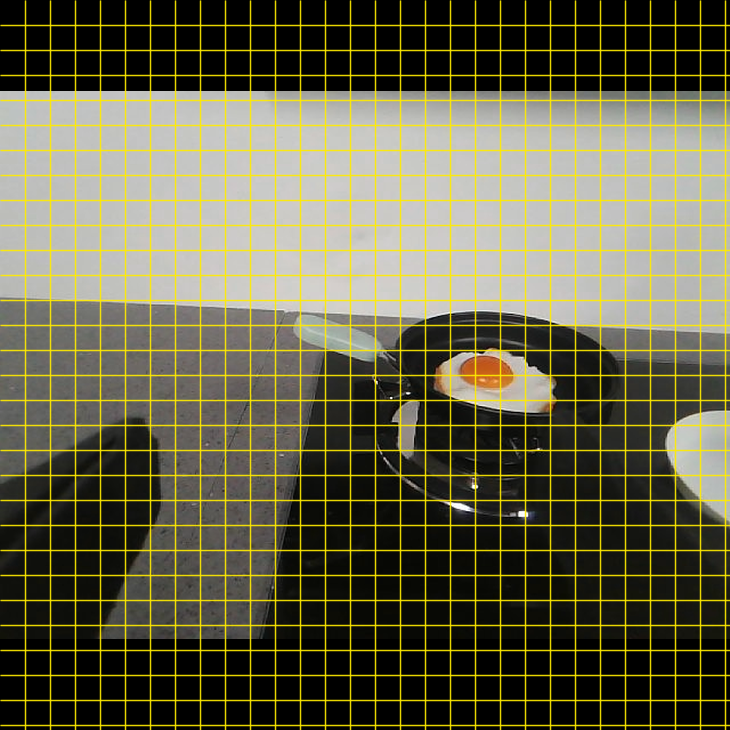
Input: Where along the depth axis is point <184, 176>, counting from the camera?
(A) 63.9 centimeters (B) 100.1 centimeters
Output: A
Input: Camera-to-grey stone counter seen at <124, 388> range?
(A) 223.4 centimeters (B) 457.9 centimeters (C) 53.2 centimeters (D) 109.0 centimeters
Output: C
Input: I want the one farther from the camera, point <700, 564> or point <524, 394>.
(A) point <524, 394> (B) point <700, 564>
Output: A
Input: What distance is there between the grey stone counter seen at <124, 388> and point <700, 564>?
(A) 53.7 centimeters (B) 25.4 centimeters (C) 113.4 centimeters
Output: A
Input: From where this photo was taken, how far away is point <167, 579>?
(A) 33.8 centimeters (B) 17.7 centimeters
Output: A
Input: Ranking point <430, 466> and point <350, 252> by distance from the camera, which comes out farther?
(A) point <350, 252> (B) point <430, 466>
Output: A
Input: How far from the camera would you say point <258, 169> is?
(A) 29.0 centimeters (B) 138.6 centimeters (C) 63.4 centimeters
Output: C
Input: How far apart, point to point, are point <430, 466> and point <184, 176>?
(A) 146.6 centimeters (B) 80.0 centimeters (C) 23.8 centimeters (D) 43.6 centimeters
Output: D
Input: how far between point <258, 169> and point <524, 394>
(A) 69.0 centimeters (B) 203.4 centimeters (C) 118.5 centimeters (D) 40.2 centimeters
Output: D
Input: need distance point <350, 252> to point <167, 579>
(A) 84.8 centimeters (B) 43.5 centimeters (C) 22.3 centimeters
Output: B
